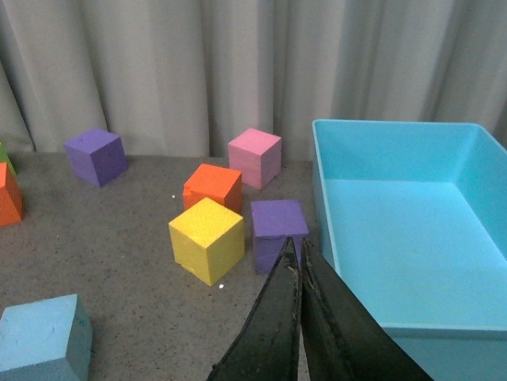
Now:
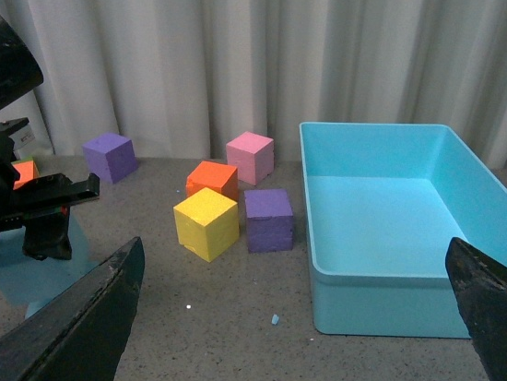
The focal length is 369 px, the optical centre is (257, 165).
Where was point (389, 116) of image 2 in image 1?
[410, 114]
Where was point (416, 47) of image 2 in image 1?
[446, 34]
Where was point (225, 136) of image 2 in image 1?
[226, 133]
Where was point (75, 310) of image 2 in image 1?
on the gripper
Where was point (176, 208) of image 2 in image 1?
[172, 225]
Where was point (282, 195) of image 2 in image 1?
[295, 207]
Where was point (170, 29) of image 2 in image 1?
[163, 11]
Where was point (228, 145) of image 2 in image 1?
[230, 144]
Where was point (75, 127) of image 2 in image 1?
[57, 122]
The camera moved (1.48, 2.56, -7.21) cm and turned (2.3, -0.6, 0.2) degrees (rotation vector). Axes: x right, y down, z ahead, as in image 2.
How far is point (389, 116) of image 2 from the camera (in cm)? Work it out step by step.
In image 1: (410, 114)
Lens distortion: small
Without the rotation = (410, 114) rotated by (-2.3, 0.6, -0.2) degrees = (414, 128)
Shift in x = 414 - 389 = 25 px
Pixels from centre = 414 - 257 = 157 px
Depth = (focal length * move right - pixels from centre * move ahead) / shift = (369 * 1.48 - 157 * (-7.21)) / 25 = (546.12 - (-1131.97)) / 25 = 1678.09 / 25 = 67.1 cm
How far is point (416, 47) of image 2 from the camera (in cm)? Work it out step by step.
In image 1: (446, 34)
Lens distortion: small
Without the rotation = (446, 34) rotated by (-2.3, 0.6, -0.2) degrees = (448, 49)
Shift in x = 448 - 416 = 32 px
Pixels from centre = 448 - 257 = 191 px
Depth = (focal length * move right - pixels from centre * move ahead) / shift = (369 * 1.48 - 191 * (-7.21)) / 32 = (546.12 - (-1377.11)) / 32 = 1923.23 / 32 = 60.1 cm
